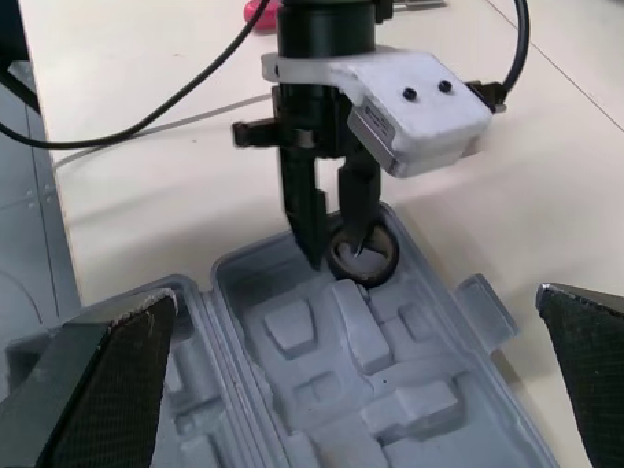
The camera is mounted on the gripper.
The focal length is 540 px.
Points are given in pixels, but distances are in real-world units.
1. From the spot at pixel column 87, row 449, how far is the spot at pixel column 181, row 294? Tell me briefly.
They're about 25.5 centimeters apart.
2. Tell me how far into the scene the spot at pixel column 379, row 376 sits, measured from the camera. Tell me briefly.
28.6 centimeters or so.
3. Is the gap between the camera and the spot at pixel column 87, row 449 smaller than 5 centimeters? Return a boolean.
False
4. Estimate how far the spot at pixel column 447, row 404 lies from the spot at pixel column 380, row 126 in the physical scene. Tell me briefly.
Approximately 14.5 centimeters.
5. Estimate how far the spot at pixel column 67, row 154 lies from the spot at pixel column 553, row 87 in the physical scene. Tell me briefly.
It's about 37.2 centimeters.
